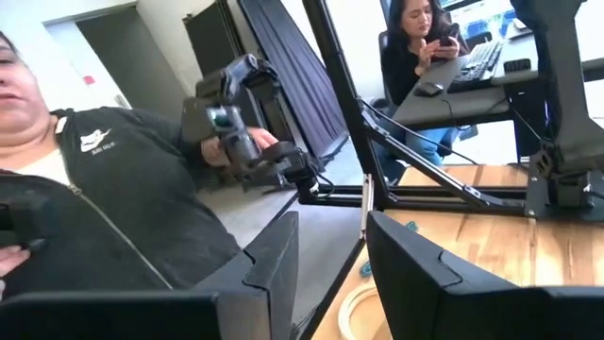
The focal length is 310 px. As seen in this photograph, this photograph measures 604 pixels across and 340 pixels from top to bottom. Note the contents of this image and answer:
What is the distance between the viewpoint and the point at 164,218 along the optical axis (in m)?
0.72

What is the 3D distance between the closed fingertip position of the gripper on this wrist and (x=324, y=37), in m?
0.56

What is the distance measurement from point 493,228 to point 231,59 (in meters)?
2.70

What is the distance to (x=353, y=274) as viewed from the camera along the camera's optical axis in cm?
63.3

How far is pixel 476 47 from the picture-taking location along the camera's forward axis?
1296 millimetres

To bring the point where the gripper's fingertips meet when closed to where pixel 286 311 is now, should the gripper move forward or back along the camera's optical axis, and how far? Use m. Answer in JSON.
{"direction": "back", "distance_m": 0.030}

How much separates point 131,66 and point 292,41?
1.80 metres

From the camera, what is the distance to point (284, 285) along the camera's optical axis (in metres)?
0.07

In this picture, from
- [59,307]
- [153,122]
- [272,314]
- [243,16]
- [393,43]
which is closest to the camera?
[59,307]

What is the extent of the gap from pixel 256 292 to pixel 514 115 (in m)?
1.02

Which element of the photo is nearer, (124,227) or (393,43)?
(124,227)

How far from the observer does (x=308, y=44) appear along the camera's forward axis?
333.0 centimetres

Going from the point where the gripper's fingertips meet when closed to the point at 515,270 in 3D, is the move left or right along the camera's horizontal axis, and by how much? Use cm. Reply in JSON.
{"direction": "right", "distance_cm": 33.6}

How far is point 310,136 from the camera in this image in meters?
3.22

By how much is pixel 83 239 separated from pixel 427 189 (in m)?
0.76

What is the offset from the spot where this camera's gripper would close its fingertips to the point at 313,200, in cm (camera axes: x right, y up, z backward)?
(0.8, -7.3, -81.0)

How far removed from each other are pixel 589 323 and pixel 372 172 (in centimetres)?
70.1

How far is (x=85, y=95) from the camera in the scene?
9.500ft

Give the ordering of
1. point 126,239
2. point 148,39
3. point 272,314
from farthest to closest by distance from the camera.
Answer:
point 148,39
point 126,239
point 272,314

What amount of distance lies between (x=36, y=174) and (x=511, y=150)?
1.22m

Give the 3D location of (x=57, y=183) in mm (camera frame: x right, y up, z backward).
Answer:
(-487, -26, -586)

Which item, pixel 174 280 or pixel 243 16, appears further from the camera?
pixel 243 16

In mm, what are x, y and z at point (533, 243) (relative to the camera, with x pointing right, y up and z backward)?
(399, -129, -534)

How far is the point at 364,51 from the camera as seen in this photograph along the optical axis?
2.98 meters

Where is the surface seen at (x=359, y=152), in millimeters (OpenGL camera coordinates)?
(120, 42, -715)

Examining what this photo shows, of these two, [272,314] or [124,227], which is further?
[124,227]

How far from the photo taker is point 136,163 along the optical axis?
2.254 ft
